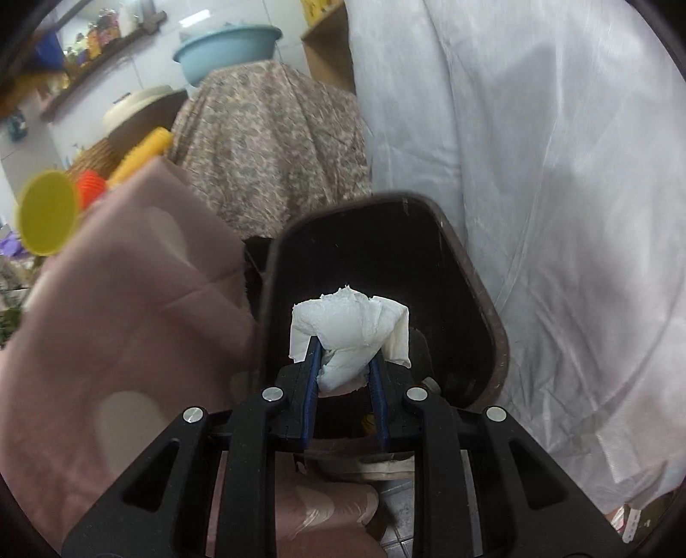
how much further is point (279, 166) than the tissue wad near (347, 326) from the cam
Report lengths in centimetres.
53.3cm
Between the bin near (493, 326) and point (423, 486), what's closest to the camera?
point (423, 486)
Out of point (493, 82) and point (292, 226), which is closer in?
point (493, 82)
the depth at point (528, 352) in centimetres?
19.3cm
checking depth order, point (249, 137) or point (483, 120) nearer the camera?
point (483, 120)
